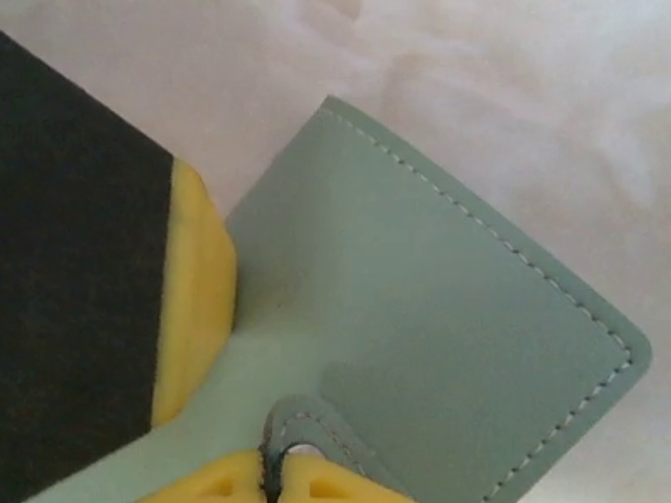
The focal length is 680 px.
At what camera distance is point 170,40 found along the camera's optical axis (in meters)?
0.15

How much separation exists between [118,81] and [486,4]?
8.1 cm

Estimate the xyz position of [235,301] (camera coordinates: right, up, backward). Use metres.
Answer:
(-0.019, -0.009, -0.124)

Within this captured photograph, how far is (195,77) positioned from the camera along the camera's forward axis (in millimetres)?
145

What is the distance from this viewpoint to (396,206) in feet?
0.38

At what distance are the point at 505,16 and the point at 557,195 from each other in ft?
0.13

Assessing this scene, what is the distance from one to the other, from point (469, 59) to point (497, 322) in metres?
0.06

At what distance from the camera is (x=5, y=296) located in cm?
6.7

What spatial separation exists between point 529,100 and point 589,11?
0.02 meters

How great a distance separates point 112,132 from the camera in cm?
7.8

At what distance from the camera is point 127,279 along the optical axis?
0.08m

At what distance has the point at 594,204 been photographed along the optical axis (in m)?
0.14

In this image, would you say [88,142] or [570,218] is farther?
[570,218]

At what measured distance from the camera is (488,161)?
0.461 feet

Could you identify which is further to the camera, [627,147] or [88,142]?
[627,147]

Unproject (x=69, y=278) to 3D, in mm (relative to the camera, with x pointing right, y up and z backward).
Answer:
(-30, -3, -73)

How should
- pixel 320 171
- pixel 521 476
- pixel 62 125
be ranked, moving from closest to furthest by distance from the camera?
1. pixel 62 125
2. pixel 521 476
3. pixel 320 171
